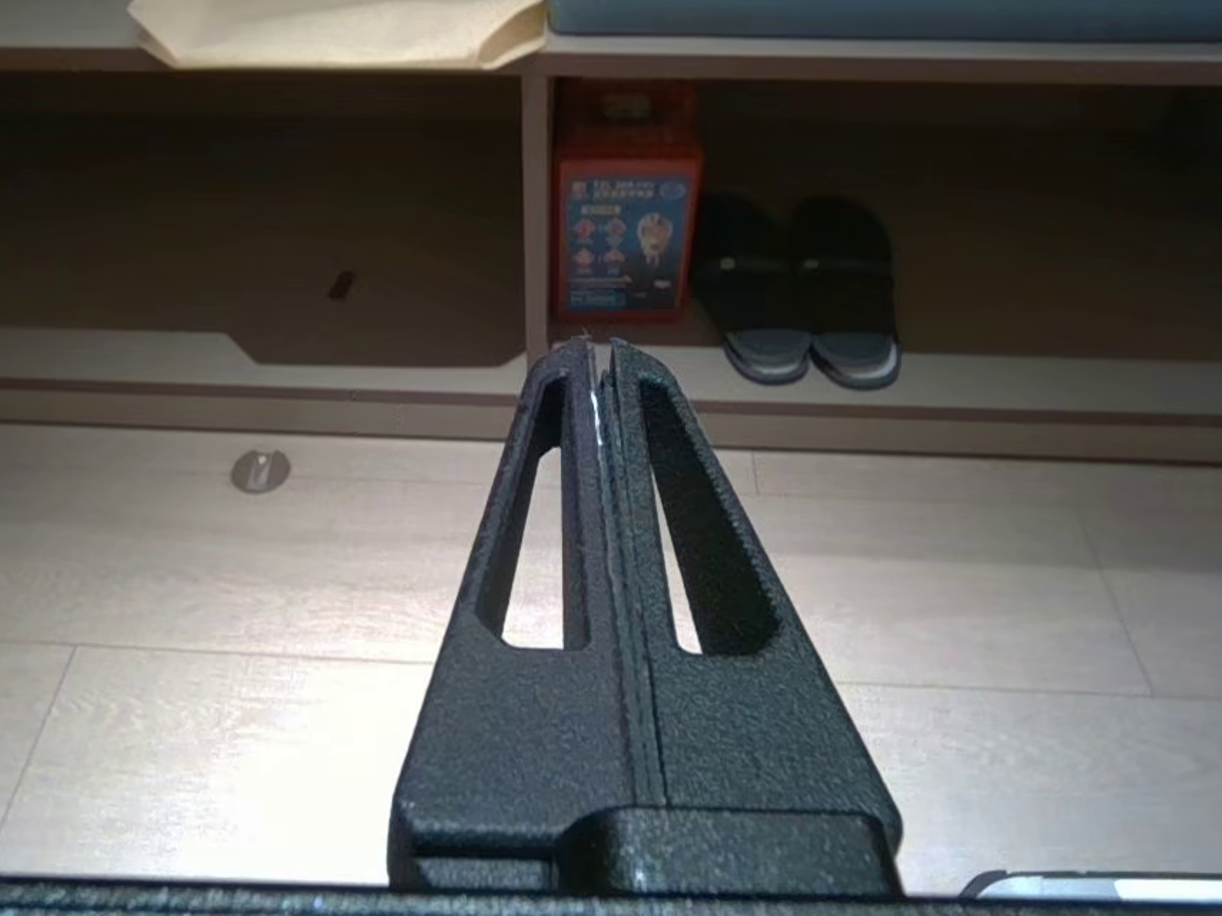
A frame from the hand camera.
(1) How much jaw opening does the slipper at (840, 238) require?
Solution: The real-world width of the slipper at (840, 238) is close to 10.0 centimeters.
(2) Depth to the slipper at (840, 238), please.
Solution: The z-distance from the camera to the slipper at (840, 238) is 100.4 centimeters.
